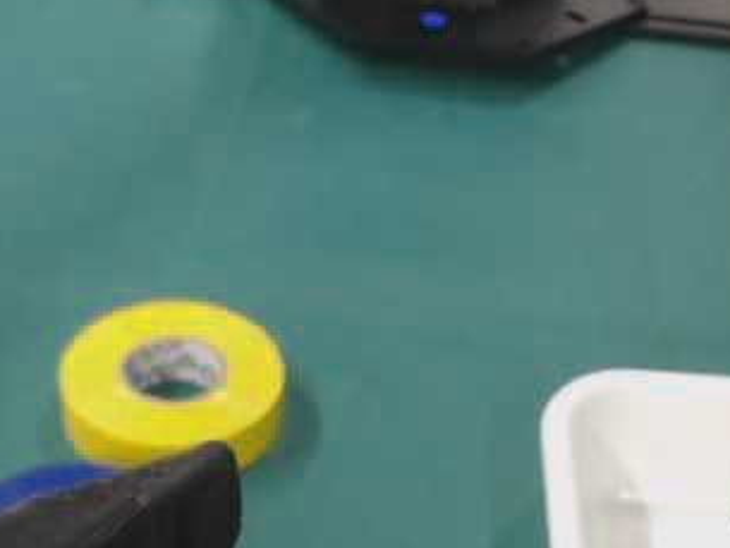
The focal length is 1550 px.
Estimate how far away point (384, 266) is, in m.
0.601
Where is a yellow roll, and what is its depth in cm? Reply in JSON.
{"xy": [168, 376], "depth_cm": 52.8}
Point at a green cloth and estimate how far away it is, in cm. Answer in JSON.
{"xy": [46, 149], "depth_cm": 63.4}
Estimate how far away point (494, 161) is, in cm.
66.7
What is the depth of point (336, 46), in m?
0.724
